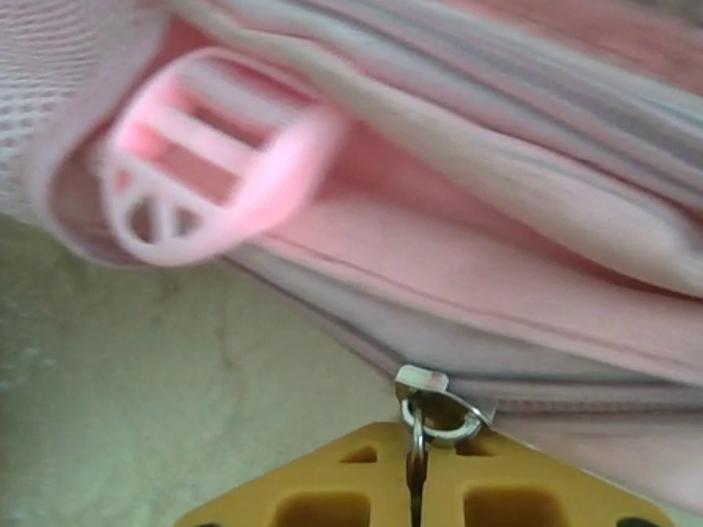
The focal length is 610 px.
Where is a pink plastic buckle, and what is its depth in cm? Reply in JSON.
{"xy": [223, 146], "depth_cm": 9.2}
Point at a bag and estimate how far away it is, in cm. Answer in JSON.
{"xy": [576, 162], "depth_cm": 7.8}
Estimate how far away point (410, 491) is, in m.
0.071
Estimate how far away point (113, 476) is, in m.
0.179
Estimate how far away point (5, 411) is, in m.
0.177
